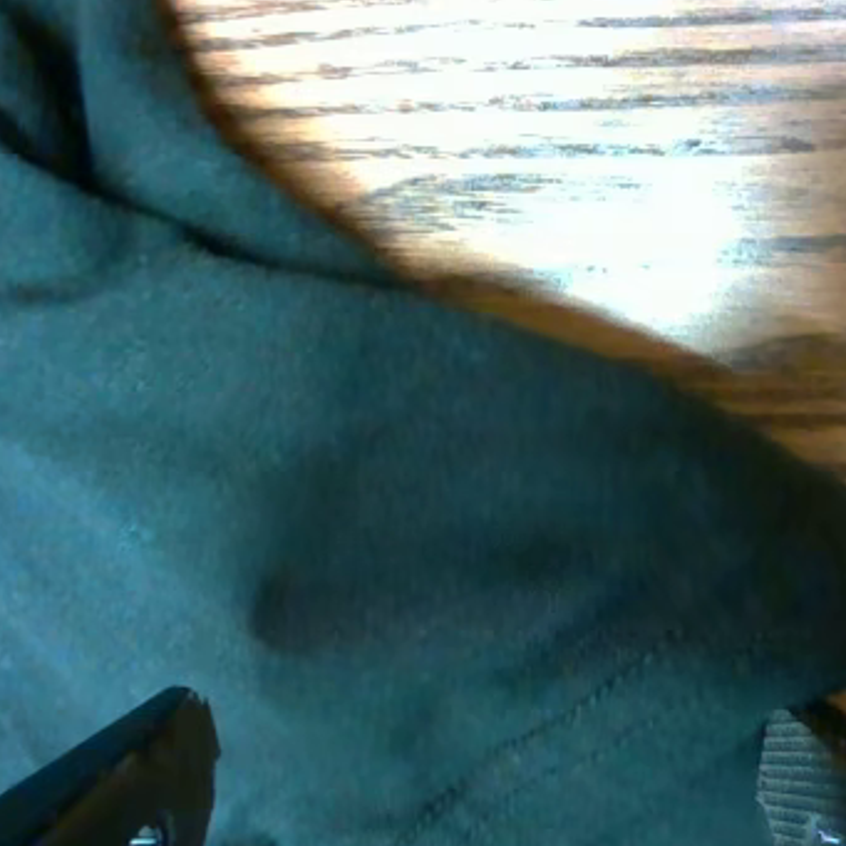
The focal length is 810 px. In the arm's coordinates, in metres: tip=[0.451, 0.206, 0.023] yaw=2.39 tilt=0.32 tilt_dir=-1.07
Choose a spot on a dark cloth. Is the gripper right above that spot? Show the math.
Dark cloth: at (115, 455)
Spot straight below the gripper: (528, 646)
Error right in the picture: about -0.061 m
Error up in the picture: about 0.023 m
Picture right, in the arm's axes = (cos(yaw), sin(yaw)) = (cos(2.39), sin(2.39)) = (-0.731, 0.683)
Picture up, in the arm's axes = (-sin(yaw), cos(yaw)) = (-0.683, -0.731)
Move = error right * picture right + error up * picture up = -0.061 * (-0.731, 0.683) + 0.023 * (-0.683, -0.731) = (0.029, -0.058) m
Target = tip + move = (0.451, 0.206) + (0.029, -0.058) = (0.480, 0.148) m
Distance to move = sqrt(0.029^2 + (-0.058)^2) = 0.065 m
Lined up (within 0.02 m)? 0.065 >= 0.02, so no
